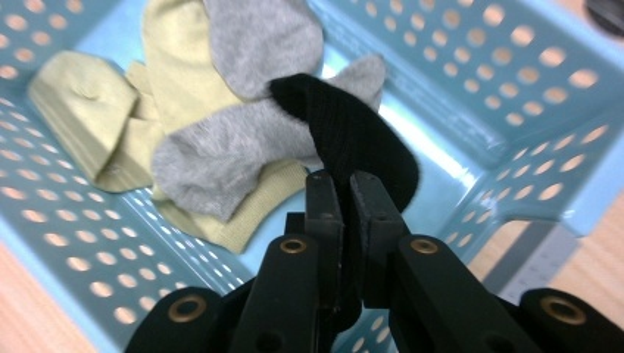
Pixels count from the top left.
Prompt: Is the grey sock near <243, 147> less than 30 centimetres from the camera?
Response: Yes

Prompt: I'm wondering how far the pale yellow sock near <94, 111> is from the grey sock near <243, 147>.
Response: Approximately 10.5 centimetres

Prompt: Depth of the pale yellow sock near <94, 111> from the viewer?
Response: Approximately 20.4 centimetres

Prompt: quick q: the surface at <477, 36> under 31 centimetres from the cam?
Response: Yes

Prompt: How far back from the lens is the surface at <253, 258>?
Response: Approximately 19.5 centimetres

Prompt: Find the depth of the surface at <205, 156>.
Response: Approximately 18.3 centimetres

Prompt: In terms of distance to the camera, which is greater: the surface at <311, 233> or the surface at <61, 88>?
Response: The surface at <61, 88>

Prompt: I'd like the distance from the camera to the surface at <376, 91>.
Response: Approximately 18.9 centimetres

